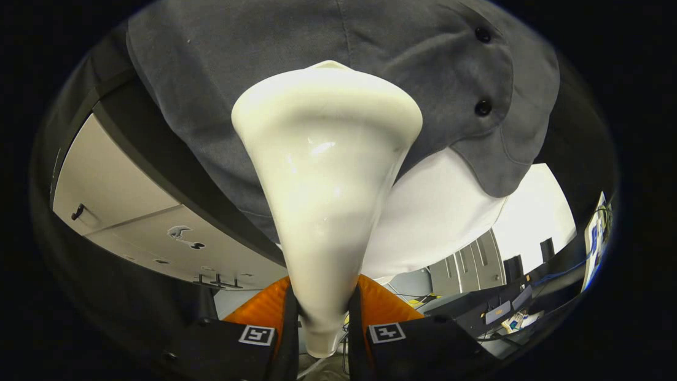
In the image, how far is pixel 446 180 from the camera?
188mm

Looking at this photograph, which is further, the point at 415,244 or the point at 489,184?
the point at 415,244

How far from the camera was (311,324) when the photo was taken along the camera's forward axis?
0.320 feet

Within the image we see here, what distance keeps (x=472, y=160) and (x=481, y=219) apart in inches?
5.45

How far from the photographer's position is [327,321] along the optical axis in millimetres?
97

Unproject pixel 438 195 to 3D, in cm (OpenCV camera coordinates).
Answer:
(11.2, 0.7, 20.0)

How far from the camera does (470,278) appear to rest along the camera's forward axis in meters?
0.552

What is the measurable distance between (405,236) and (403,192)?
8.4 centimetres

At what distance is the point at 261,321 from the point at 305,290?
0.035m

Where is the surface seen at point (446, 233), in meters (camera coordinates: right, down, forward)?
(0.154, 0.068, 0.244)

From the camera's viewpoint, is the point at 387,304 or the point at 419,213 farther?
the point at 419,213

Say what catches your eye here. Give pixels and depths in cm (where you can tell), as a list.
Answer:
- hanging grey shirt (318, 33)
- white panel (109, 200)
- white garment (441, 212): 21.6 cm
- cluttered desk (508, 317)

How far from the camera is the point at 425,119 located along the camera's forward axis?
13.7cm

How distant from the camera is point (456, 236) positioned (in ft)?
0.830

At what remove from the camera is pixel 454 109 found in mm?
130

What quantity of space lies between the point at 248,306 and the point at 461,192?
0.234 meters

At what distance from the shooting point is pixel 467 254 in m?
0.615

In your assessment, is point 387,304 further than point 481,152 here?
No
